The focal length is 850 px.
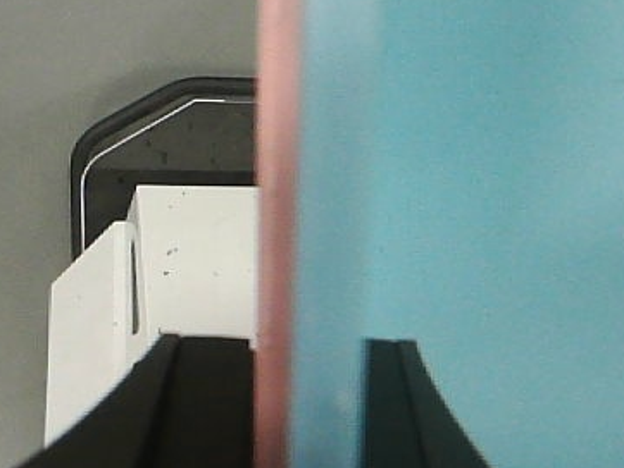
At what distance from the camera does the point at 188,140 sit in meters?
0.956

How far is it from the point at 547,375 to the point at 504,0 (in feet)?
0.273

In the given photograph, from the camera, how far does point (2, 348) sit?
983 millimetres

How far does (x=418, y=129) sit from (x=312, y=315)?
4.11 inches

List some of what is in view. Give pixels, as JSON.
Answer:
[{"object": "white block", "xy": [154, 286]}]

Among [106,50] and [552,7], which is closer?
[552,7]

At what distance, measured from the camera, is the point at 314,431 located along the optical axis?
83 mm

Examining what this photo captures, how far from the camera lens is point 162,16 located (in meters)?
0.928

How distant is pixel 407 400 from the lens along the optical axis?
0.103 meters

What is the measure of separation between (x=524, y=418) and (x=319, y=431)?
125 millimetres

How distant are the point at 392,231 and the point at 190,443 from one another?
0.330 ft

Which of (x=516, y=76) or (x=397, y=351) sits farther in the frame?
(x=516, y=76)

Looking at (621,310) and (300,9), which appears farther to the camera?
(621,310)

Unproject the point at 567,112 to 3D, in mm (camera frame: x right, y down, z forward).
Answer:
(54, -26, 182)

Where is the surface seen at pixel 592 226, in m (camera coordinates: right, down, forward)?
(0.061, -0.002, 0.189)

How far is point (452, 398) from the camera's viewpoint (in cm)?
20.3

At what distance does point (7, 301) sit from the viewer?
38.49 inches

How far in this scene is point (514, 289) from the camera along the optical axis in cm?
18.9
